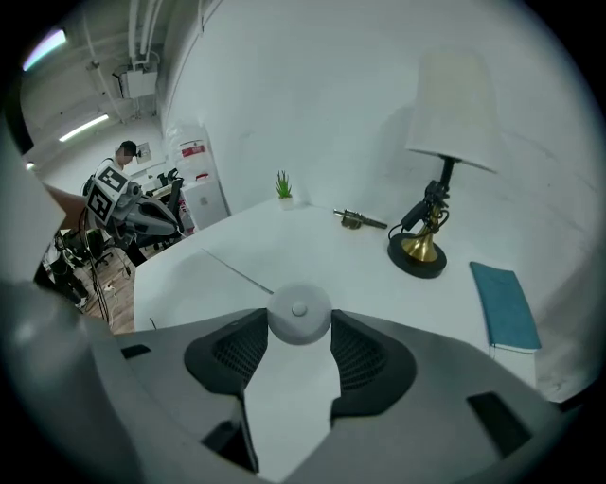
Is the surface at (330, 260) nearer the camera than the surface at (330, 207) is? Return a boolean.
True
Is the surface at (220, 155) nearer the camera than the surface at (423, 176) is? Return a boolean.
False
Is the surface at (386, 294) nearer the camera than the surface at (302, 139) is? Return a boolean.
True
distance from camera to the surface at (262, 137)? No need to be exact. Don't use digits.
Fifty-two centimetres
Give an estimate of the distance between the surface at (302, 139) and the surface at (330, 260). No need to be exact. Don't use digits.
Forty centimetres
